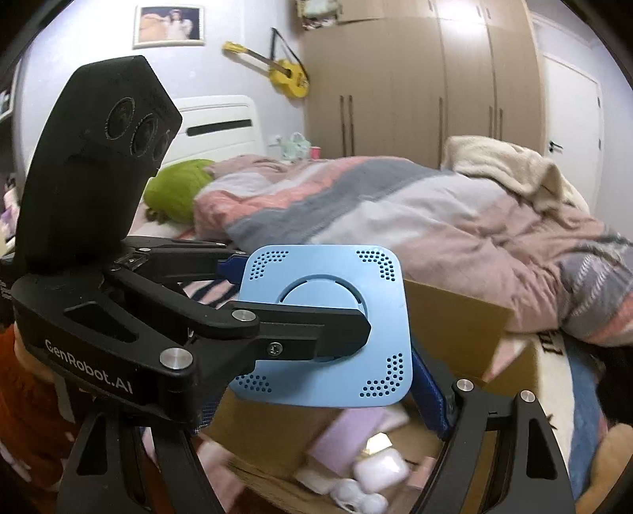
| more distant: the spot at [120, 361] or the spot at [389, 357] | the spot at [389, 357] |
| more distant: the spot at [162, 305] or the spot at [296, 152] | the spot at [296, 152] |
| more distant: the spot at [471, 256] or the spot at [269, 327] | the spot at [471, 256] |
| estimated depth of the spot at [221, 224] | 25 inches |
